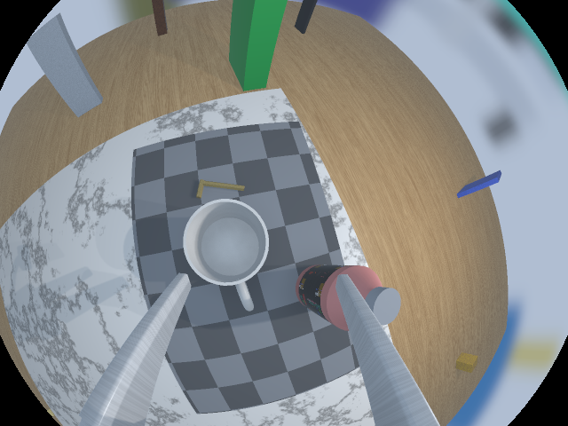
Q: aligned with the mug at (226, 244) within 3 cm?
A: no
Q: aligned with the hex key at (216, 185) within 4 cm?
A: no
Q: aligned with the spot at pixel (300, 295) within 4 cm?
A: no
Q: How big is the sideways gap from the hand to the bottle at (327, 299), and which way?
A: 5.3 cm to the right
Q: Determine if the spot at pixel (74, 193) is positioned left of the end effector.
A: yes
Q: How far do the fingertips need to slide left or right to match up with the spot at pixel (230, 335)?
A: 5.6 cm to the left
